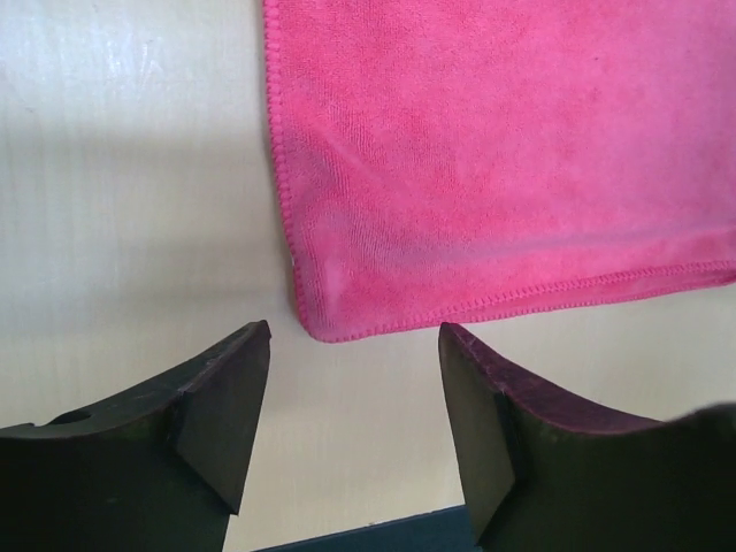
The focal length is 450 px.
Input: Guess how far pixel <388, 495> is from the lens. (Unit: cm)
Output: Roughly 26.2 cm from the viewpoint.
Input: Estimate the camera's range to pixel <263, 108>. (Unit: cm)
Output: Roughly 17.4 cm from the viewpoint.
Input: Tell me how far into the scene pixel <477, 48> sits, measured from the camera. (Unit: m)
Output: Roughly 0.192 m from the viewpoint.
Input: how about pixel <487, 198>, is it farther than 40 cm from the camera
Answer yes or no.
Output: no
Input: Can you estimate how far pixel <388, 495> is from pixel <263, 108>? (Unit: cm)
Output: Approximately 21.7 cm.
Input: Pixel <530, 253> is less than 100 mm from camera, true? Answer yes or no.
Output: no
